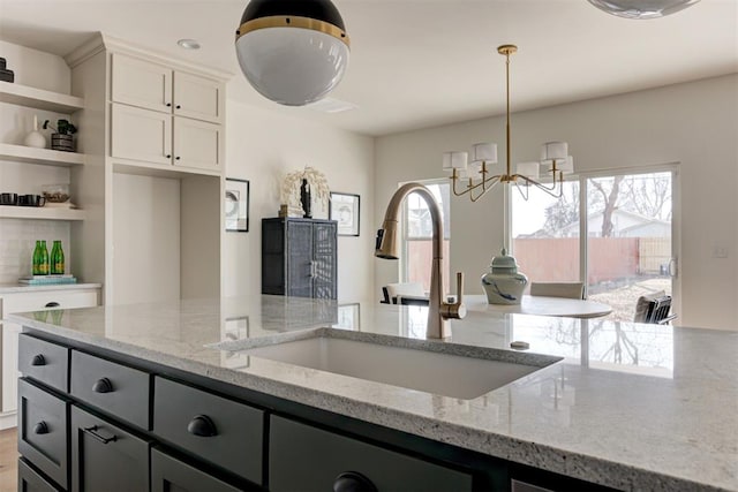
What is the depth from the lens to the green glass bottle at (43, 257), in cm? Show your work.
Opposite edges: (44, 240), (43, 275)
Physical size across the view ≈ 25.2 cm
Size in pixels = √((44 − 43)² + (275 − 240)²) = 35 px
Focal length ≈ 510 px
Distance from the camera = focal length × physical size ÷ size in pixels = 510 × 25.2 ÷ 35 = 367.2 cm
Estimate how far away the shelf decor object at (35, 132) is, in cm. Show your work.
Opposite edges: (35, 115), (35, 148)
Physical size across the view ≈ 22.9 cm
Size in pixels = 148 − 115 = 33 px
Distance from the camera = focal length × physical size ÷ size in pixels = 510 × 22.9 ÷ 33 = 353.9 cm
